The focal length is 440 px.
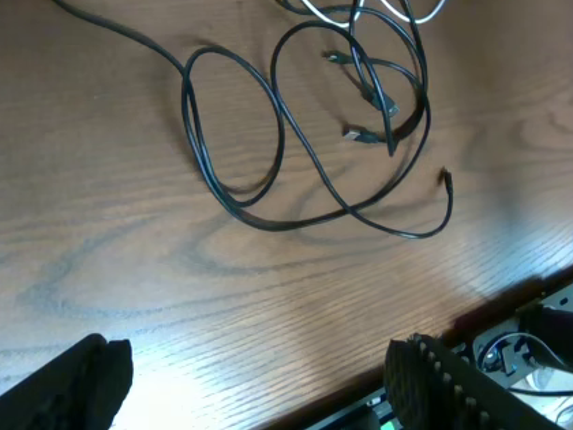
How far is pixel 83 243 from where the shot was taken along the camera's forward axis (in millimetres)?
317

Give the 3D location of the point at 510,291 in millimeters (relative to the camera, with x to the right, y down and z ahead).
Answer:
(263, 89, 536)

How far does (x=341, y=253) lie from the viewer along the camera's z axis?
0.424 m

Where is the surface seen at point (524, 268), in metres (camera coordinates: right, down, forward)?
(0.286, 0.064, 0.550)

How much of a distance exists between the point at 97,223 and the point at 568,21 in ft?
2.173

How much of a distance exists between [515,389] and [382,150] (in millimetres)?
311

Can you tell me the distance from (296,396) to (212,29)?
32.8cm

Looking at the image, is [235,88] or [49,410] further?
[235,88]

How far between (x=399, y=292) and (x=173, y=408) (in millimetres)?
241

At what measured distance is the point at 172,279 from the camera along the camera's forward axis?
0.348 meters

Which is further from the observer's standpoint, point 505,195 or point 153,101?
point 505,195

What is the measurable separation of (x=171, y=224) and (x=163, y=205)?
1.6 centimetres

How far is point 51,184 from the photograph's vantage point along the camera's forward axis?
307 mm

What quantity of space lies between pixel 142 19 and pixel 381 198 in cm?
27.2

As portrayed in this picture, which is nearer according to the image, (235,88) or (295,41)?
(235,88)

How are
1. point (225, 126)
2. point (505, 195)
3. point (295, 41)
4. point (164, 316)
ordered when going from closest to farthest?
point (164, 316) < point (225, 126) < point (295, 41) < point (505, 195)

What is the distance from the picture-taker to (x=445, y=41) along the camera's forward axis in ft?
1.649

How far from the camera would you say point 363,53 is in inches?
17.37

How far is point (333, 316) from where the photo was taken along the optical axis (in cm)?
41.8

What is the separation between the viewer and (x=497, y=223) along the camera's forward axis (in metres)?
0.530

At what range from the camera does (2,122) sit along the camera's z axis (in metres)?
0.293

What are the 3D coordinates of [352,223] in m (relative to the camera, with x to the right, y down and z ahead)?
(0.063, 0.008, 0.432)

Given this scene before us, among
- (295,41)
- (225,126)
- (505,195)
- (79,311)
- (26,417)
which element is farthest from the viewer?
(505,195)
